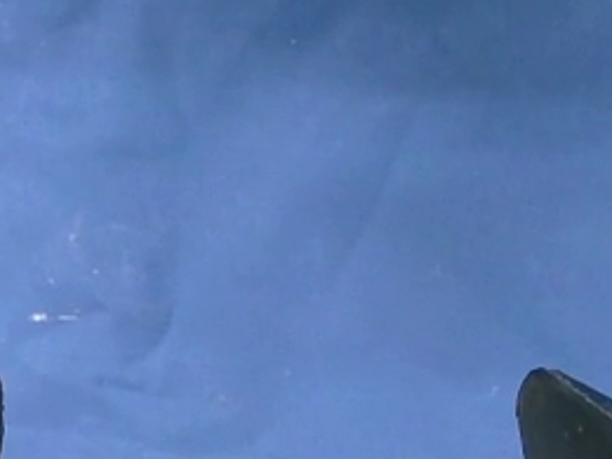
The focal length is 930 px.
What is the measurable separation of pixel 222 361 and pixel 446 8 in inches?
4.43

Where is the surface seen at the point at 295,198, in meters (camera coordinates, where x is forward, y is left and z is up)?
(0.218, 0.003, 0.007)

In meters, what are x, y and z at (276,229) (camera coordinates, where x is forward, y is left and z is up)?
(0.224, 0.007, 0.000)

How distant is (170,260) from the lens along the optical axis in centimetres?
23.4

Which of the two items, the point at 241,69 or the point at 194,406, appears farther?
the point at 194,406

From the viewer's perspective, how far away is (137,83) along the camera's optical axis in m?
0.209

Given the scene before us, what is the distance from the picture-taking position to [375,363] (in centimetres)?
23.9

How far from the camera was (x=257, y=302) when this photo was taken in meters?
0.236

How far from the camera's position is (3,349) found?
0.861 ft

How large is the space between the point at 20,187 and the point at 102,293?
0.116 feet

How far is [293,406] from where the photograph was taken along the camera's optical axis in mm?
251

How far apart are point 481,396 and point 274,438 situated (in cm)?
6.0

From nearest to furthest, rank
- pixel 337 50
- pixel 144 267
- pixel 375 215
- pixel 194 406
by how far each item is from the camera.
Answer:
pixel 337 50 → pixel 375 215 → pixel 144 267 → pixel 194 406

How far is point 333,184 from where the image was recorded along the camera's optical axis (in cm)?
21.4

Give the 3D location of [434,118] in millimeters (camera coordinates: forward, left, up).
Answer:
(201, -27, 23)

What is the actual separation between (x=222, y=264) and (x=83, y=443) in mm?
84

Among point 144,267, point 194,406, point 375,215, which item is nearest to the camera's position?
point 375,215

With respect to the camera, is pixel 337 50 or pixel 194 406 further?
pixel 194 406

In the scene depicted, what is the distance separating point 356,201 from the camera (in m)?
0.216

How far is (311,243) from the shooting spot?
224 millimetres

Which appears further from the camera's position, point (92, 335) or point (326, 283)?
point (92, 335)

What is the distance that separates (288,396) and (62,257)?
0.232 ft
